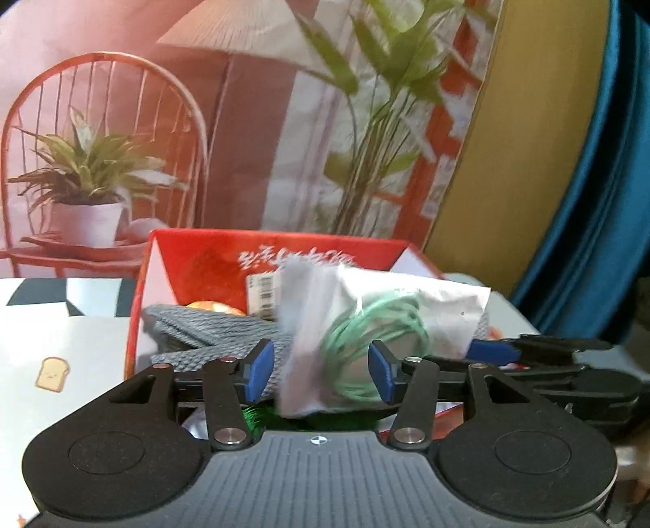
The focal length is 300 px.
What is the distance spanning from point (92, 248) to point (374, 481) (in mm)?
553

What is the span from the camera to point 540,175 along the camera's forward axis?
0.541m

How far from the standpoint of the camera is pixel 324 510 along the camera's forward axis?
0.124ft

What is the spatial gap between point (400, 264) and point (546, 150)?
50.9cm

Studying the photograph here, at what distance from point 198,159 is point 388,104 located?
1.065 feet

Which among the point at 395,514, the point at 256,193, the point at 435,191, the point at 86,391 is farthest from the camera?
the point at 435,191

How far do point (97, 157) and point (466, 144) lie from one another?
0.680 metres

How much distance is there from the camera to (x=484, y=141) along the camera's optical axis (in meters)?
0.542

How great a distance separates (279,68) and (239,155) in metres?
0.149

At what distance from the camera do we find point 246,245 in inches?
11.22

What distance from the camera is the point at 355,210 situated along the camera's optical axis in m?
0.566

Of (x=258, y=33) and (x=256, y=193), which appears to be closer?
(x=258, y=33)

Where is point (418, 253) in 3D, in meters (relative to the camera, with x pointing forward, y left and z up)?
(0.349, -0.111, 0.013)

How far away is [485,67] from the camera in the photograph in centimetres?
45.7

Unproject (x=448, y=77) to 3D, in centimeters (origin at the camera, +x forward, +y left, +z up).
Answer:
(45.7, -23.4, 35.2)

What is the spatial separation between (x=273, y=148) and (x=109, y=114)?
0.268m

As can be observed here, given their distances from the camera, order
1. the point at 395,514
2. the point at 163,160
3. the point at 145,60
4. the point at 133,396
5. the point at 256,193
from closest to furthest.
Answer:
the point at 395,514 → the point at 133,396 → the point at 145,60 → the point at 163,160 → the point at 256,193

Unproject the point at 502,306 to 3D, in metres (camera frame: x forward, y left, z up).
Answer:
(0.537, -0.361, -0.084)

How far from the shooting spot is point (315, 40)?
36.4 centimetres

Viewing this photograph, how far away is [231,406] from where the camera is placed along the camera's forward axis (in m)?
0.069

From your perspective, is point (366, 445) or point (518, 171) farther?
point (518, 171)

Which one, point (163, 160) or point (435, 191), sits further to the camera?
point (435, 191)

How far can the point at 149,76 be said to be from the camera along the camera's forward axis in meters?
0.310
